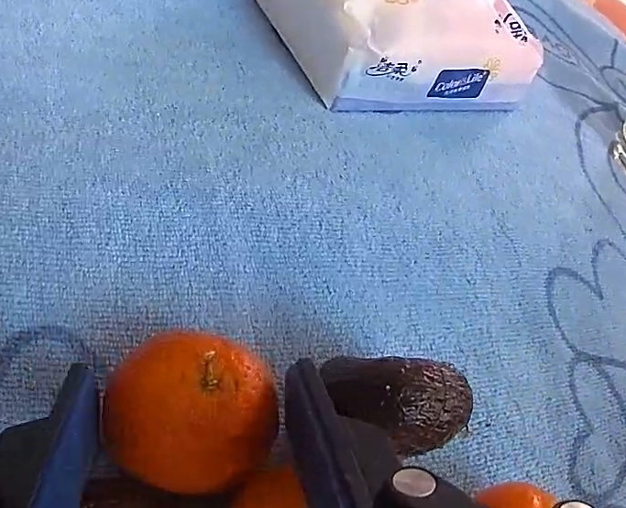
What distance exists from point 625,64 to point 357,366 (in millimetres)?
406

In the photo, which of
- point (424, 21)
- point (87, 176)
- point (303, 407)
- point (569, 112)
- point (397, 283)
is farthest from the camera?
point (569, 112)

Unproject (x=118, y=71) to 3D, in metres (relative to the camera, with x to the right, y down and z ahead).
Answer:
(-0.072, -0.070, 0.197)

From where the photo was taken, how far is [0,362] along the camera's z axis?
122 mm

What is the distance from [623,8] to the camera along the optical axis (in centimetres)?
234.5

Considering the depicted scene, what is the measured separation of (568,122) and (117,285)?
279mm

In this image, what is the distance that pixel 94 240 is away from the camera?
15.1cm

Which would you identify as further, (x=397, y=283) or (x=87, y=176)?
(x=397, y=283)

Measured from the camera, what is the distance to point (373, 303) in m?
0.176

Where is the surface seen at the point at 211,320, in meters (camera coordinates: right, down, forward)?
(-0.028, 0.018, 0.153)

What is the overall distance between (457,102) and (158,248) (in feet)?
0.541

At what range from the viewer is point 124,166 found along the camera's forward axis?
0.559 feet

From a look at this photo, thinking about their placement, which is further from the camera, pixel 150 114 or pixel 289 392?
pixel 150 114

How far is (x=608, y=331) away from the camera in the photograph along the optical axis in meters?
0.210

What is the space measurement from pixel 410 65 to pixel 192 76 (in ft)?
0.288

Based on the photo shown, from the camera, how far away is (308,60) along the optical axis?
229 millimetres

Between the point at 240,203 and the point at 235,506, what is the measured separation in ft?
0.328

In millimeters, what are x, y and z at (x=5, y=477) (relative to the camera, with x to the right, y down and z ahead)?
(-45, 35, 72)

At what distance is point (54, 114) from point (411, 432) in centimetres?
14.9

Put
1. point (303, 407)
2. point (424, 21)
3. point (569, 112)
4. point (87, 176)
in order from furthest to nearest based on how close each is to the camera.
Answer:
point (569, 112), point (424, 21), point (87, 176), point (303, 407)

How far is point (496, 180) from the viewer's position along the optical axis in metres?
0.238

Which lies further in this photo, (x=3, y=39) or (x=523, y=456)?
(x=3, y=39)

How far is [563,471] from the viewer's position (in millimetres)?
166
